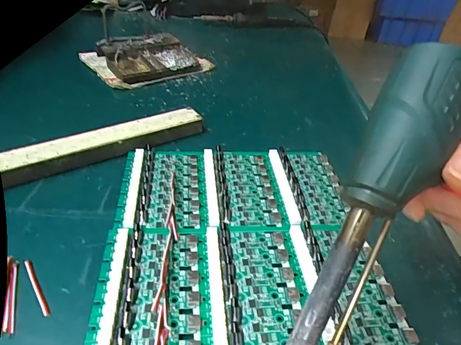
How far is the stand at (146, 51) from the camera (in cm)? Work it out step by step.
Opposite edges: (105, 2), (189, 75)
True size ≈ 15.4 cm
Apparent size = √((189 - 105)² + (75 - 2)²) = 111 px
Focal length ≈ 370 px
Depth = focal length · true size / apparent size = 370 · 15.4 / 111 = 51.3 cm
